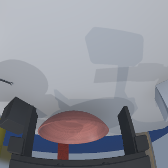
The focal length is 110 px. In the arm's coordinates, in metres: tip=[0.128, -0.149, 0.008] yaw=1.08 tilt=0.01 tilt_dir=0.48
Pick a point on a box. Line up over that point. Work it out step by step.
Box: at (14, 116)
Going straight down, the gripper lands at: (77, 81)
Offset right in the image ≈ -0.100 m
Offset up in the image ≈ -0.041 m
Image right, in the arm's axes = (cos(yaw), sin(yaw)) = (cos(1.08), sin(1.08)) = (0.471, 0.882)
Image up, in the arm's axes = (-sin(yaw), cos(yaw)) = (-0.882, 0.471)
Move = offset right × image right + offset up × image up = -0.100 × (0.471, 0.882) + (-0.041) × (-0.882, 0.471) = (-0.011, -0.108) m
Goal = tip + move = (0.128, -0.149) + (-0.011, -0.108) = (0.117, -0.257) m
Length of the move = √((-0.011)² + (-0.108)²) = 0.109 m
Already lined up (within 0.02 m)? 0.109 ≥ 0.02, so no
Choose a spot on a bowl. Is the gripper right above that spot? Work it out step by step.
Bowl: at (73, 128)
Going straight down, the gripper lands at: (77, 81)
Offset right in the image ≈ -0.002 m
Offset up in the image ≈ -0.151 m
Image right, in the arm's axes = (cos(yaw), sin(yaw)) = (cos(1.08), sin(1.08)) = (0.471, 0.882)
Image up, in the arm's axes = (-sin(yaw), cos(yaw)) = (-0.882, 0.471)
Move = offset right × image right + offset up × image up = -0.002 × (0.471, 0.882) + (-0.151) × (-0.882, 0.471) = (0.132, -0.073) m
Goal = tip + move = (0.128, -0.149) + (0.132, -0.073) = (0.260, -0.222) m
Length of the move = √(0.132² + (-0.073)²) = 0.151 m
Lined up (within 0.02 m)? 0.151 ≥ 0.02, so no
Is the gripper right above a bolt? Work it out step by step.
Bolt: at (5, 81)
Going straight down, the gripper lands at: (77, 81)
Offset right in the image ≈ -0.108 m
Offset up in the image ≈ 0.005 m
Image right, in the arm's axes = (cos(yaw), sin(yaw)) = (cos(1.08), sin(1.08)) = (0.471, 0.882)
Image up, in the arm's axes = (-sin(yaw), cos(yaw)) = (-0.882, 0.471)
Move = offset right × image right + offset up × image up = -0.108 × (0.471, 0.882) + 0.005 × (-0.882, 0.471) = (-0.055, -0.093) m
Goal = tip + move = (0.128, -0.149) + (-0.055, -0.093) = (0.073, -0.242) m
Length of the move = √((-0.055)² + (-0.093)²) = 0.108 m
Lined up (within 0.02 m)? 0.108 ≥ 0.02, so no
